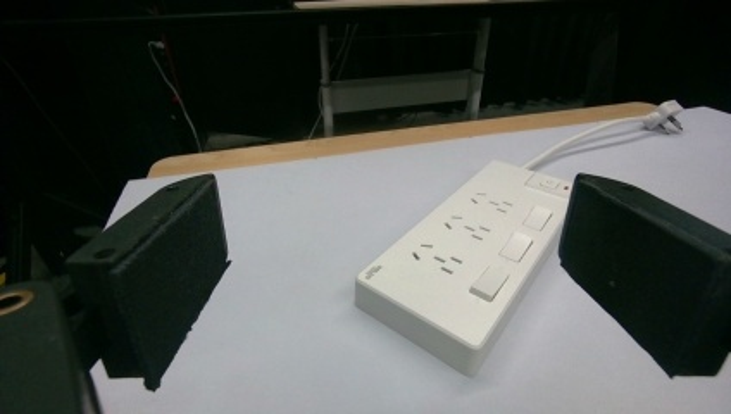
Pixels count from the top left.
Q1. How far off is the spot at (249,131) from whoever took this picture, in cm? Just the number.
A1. 202.3

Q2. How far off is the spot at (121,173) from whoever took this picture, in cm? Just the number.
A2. 134.0

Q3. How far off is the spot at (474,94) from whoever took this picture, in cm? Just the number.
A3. 194.6

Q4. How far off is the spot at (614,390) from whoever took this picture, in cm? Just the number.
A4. 20.0

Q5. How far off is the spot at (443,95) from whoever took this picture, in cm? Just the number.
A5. 198.1

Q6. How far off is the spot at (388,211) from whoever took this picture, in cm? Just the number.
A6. 35.1

